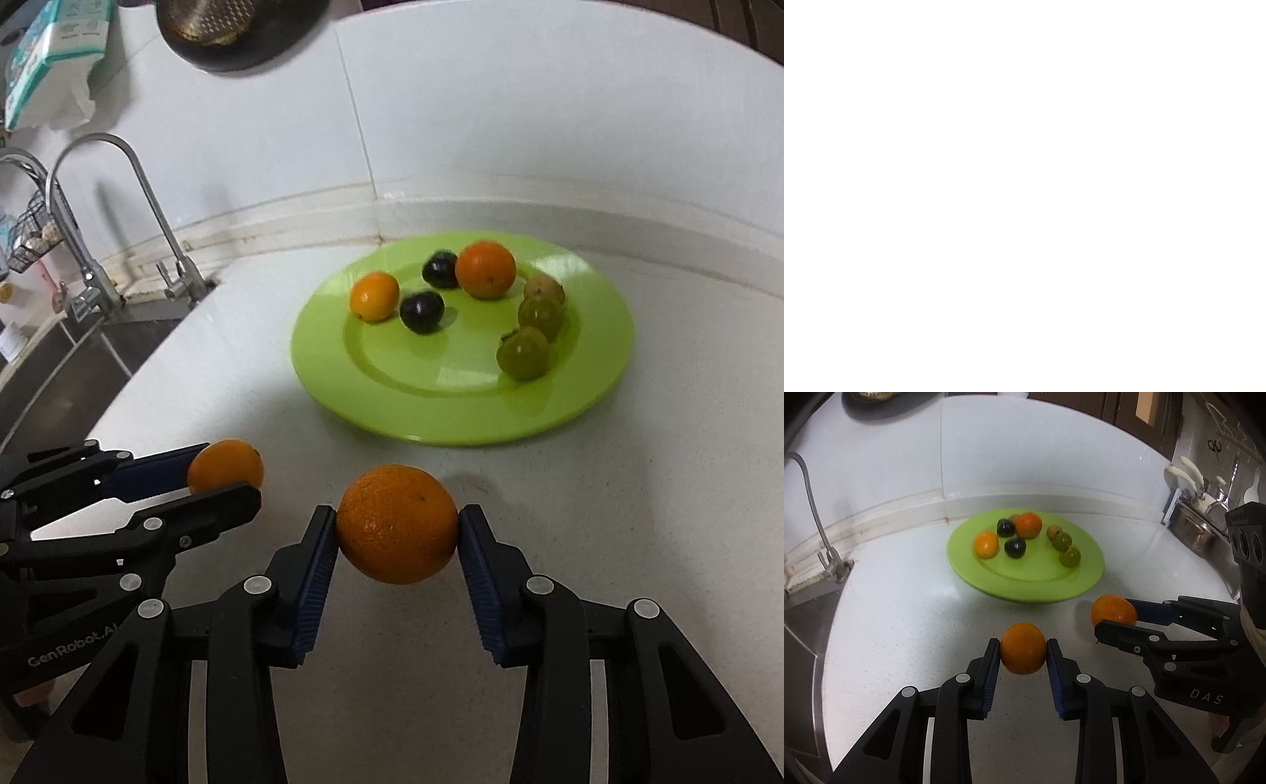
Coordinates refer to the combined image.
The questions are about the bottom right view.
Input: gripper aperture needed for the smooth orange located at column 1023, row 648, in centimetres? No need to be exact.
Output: It's about 3 cm across.
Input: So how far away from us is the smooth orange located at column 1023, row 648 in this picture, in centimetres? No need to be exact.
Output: It's 10 cm away.
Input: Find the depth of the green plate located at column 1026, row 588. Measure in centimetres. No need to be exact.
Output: I'd say 19 cm.
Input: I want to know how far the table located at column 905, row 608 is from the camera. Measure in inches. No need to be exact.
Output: It's about 7 in away.
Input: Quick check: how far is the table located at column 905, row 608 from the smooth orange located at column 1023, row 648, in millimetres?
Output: Estimated: 150 mm.
